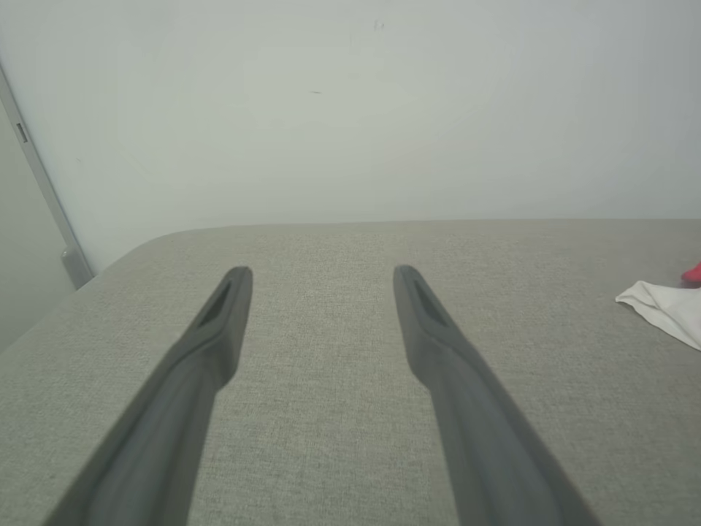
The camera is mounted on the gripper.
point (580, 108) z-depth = 57.6 centimeters
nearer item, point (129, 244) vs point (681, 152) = point (681, 152)
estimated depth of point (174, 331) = 31.8 centimeters
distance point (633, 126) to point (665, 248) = 32.2 centimeters
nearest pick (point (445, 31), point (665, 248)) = point (665, 248)
